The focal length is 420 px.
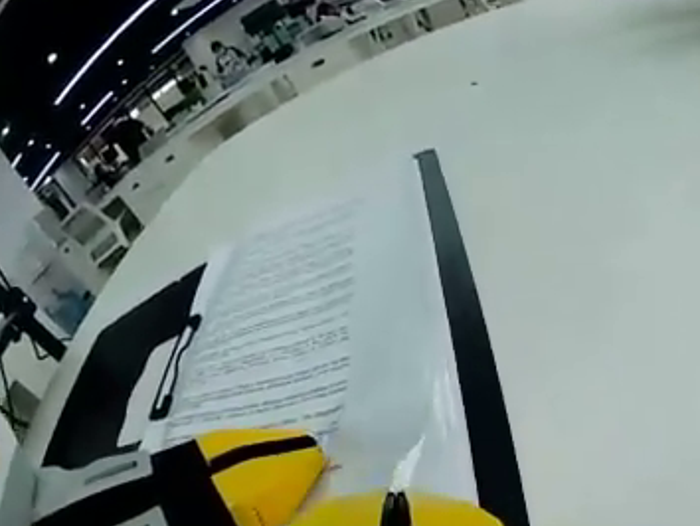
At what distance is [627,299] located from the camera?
0.146m

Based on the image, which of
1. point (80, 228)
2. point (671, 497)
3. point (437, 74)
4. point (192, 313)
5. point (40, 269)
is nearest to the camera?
point (671, 497)

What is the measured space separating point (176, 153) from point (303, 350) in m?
2.656

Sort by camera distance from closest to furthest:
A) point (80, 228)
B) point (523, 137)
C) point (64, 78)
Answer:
point (523, 137) < point (80, 228) < point (64, 78)

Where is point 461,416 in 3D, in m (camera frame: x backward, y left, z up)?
(-0.145, -0.042, -0.057)

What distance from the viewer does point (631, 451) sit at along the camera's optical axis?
10.4 centimetres

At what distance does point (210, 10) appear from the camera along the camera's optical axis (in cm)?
527.1

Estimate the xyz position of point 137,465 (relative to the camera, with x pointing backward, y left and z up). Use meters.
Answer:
(-0.141, 0.090, -0.080)

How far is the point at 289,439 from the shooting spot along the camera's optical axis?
157 mm

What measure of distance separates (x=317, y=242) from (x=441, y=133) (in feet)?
0.531

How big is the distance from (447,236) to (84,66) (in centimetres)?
606.9

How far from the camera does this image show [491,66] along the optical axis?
18.33 inches

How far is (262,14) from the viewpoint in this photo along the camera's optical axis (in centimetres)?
490.8

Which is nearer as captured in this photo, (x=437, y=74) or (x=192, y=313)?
(x=192, y=313)

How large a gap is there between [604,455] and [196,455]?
15.3 centimetres

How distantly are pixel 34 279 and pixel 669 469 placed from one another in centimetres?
453.3

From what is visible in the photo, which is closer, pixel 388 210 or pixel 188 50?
pixel 388 210

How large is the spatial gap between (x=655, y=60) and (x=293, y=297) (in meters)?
0.401

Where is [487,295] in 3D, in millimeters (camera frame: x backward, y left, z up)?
(-191, -65, -15)

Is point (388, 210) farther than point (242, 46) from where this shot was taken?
No

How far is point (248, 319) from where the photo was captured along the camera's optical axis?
0.274m

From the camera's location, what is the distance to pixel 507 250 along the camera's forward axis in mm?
208

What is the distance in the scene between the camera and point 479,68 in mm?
477
